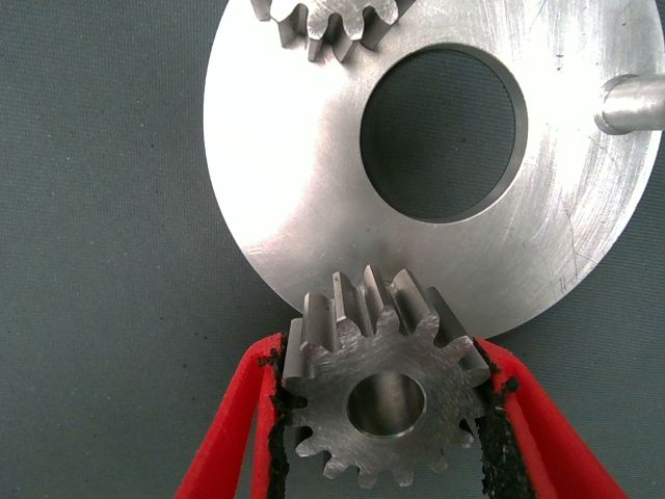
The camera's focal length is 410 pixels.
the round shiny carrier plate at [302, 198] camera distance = 11.7 cm
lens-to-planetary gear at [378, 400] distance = 8.5 cm
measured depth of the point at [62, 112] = 11.2 cm
